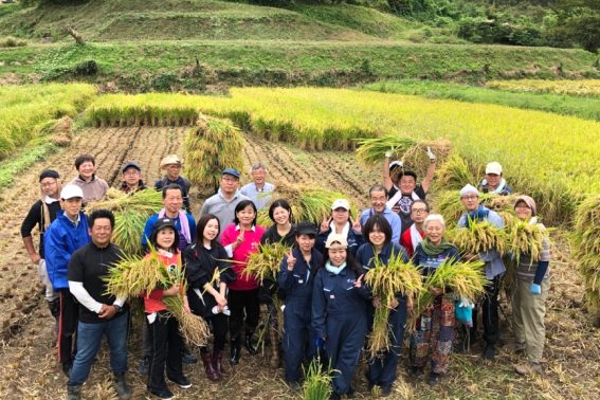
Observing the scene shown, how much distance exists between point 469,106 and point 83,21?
33.3m

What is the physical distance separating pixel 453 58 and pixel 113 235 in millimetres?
35118

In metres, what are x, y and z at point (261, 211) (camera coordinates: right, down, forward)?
(-0.42, 0.12, 5.42)

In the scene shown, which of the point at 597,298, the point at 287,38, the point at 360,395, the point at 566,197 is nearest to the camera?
the point at 360,395

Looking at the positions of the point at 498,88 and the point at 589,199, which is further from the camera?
the point at 498,88

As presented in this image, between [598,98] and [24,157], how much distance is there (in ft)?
74.8

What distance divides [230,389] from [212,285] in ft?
2.85

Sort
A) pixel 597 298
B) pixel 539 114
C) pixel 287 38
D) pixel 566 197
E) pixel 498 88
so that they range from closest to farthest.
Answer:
pixel 597 298 < pixel 566 197 < pixel 539 114 < pixel 498 88 < pixel 287 38

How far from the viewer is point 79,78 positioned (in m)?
27.8

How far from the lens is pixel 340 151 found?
1339cm

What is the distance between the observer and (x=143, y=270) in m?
3.64

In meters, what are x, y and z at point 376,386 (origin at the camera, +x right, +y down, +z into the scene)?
(0.61, 1.48, 3.93)

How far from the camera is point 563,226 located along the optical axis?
746 centimetres

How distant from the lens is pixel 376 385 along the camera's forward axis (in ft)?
13.1

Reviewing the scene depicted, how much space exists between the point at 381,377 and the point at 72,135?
13.2 meters

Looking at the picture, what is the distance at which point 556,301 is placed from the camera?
555cm

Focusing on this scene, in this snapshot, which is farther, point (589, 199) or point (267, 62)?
point (267, 62)

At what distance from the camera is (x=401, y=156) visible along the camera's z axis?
9415 millimetres

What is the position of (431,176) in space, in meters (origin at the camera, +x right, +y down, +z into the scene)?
(1.70, -0.31, 6.35)

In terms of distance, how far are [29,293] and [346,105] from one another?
13.6 metres

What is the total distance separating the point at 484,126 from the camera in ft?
39.4

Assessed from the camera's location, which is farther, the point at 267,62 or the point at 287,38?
the point at 287,38

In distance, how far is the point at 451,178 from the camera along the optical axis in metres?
7.59
